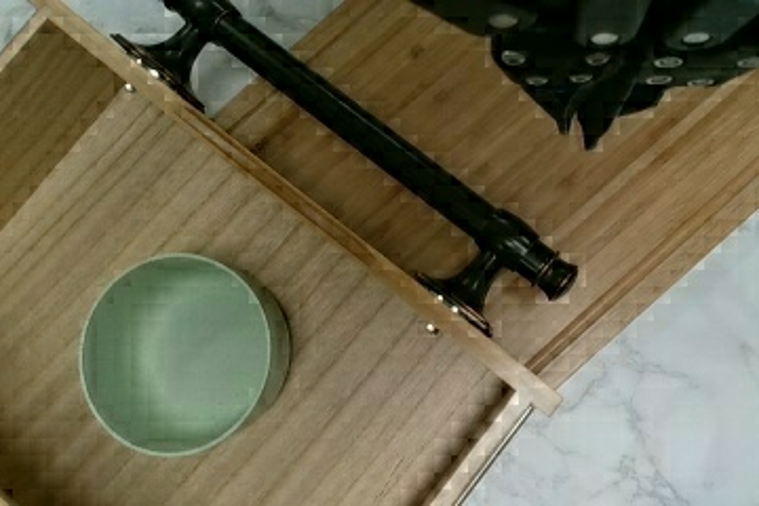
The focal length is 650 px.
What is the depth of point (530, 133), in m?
0.440
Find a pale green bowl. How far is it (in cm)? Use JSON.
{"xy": [176, 353], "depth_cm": 41.1}
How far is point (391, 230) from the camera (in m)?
0.435
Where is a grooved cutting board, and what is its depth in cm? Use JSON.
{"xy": [671, 180], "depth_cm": 42.8}
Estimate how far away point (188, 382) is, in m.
0.408
